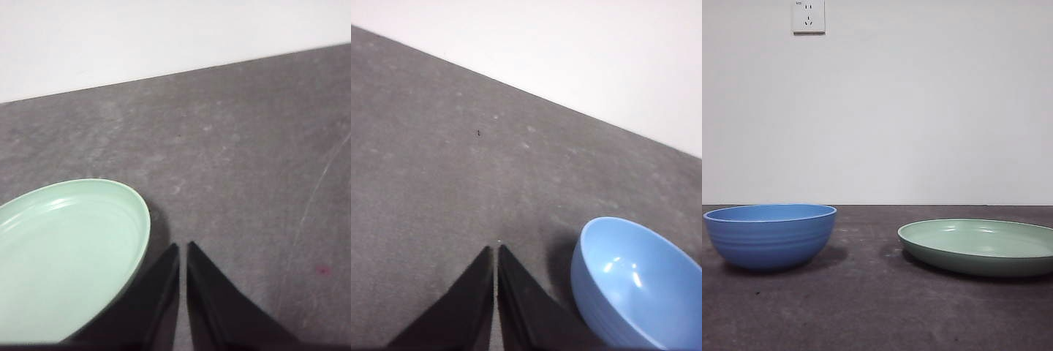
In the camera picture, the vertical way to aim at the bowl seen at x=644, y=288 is down.
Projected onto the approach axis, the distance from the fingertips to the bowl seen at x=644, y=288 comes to 15 cm.
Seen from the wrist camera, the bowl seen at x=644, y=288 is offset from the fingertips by 14 cm to the right.
